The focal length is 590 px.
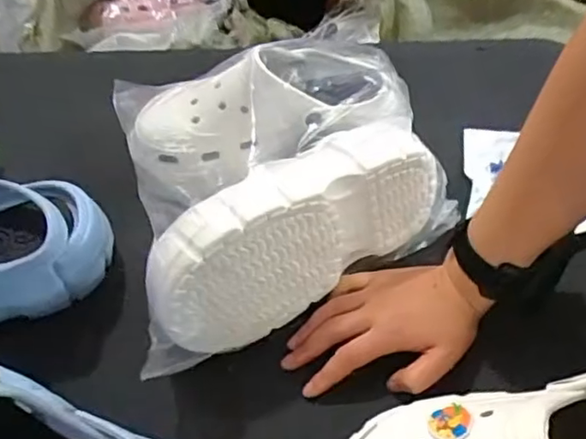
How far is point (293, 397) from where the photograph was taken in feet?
1.486

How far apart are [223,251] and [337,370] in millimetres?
129

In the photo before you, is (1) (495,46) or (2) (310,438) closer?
(2) (310,438)

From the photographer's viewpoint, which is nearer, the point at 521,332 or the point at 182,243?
the point at 182,243

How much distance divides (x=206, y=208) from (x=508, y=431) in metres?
0.248

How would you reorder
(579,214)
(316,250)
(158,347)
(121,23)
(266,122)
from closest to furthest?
1. (579,214)
2. (158,347)
3. (316,250)
4. (266,122)
5. (121,23)

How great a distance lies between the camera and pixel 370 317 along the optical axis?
457 millimetres

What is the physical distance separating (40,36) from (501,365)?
0.976m

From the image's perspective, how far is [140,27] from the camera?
119.5 centimetres

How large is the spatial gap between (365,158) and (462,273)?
11.6 cm

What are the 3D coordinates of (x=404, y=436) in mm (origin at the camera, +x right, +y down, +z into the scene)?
(69, 135, 362)

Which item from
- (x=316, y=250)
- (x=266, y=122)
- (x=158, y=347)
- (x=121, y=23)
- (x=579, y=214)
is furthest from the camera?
(x=121, y=23)

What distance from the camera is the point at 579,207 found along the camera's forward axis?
0.359m

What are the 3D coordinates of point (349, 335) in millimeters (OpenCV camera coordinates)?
(44, 91, 456)

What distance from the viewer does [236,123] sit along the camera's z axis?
0.514 m

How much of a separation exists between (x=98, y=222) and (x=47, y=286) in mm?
65

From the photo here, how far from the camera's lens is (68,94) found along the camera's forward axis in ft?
2.346

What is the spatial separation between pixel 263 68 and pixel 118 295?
241 millimetres

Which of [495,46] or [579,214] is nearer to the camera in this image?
[579,214]

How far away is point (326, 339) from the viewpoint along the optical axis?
0.458 m

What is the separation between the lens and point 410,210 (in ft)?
1.621

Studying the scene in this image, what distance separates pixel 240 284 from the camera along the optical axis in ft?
1.421

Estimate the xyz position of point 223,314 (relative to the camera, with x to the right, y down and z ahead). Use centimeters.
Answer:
(-5.1, 7.0, 43.7)
